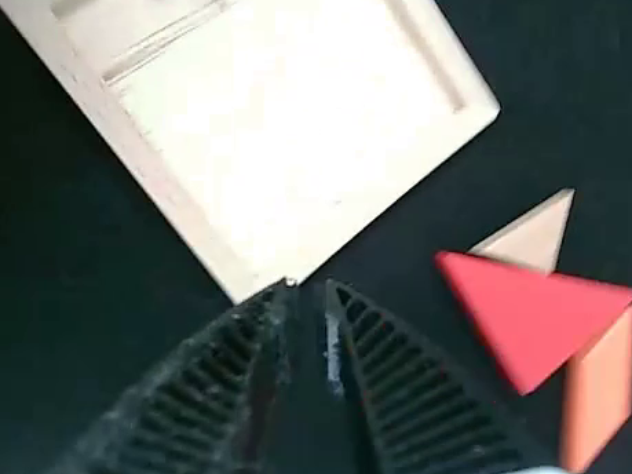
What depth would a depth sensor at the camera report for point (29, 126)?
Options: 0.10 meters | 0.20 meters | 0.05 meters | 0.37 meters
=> 0.20 meters
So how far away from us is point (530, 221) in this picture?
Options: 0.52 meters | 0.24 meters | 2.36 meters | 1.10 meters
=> 0.24 meters
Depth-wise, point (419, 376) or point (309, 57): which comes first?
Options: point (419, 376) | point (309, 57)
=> point (419, 376)
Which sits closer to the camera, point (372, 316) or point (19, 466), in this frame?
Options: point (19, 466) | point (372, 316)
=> point (372, 316)
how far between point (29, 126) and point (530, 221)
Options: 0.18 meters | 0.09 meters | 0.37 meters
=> 0.18 meters
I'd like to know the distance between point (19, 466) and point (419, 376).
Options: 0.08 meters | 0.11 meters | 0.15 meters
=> 0.15 meters
